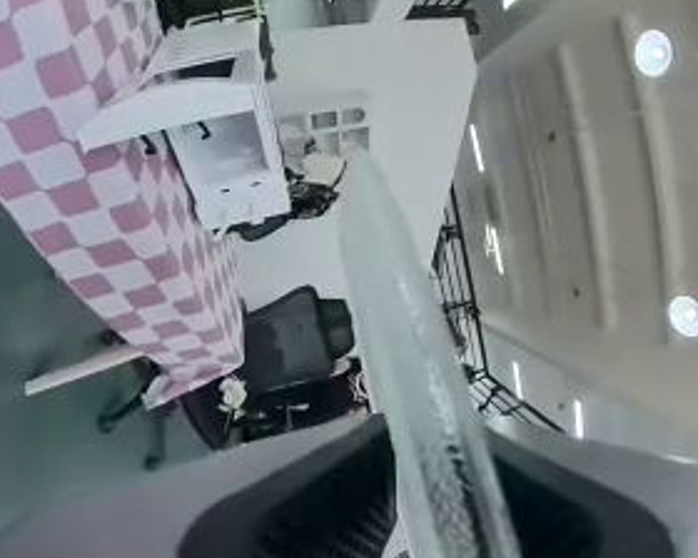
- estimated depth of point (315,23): 403.9 centimeters
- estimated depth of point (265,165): 92.8 centimeters
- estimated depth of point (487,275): 638.1 centimeters
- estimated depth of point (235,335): 118.7 centimeters
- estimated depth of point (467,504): 8.4 centimeters
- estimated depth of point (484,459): 8.6 centimeters
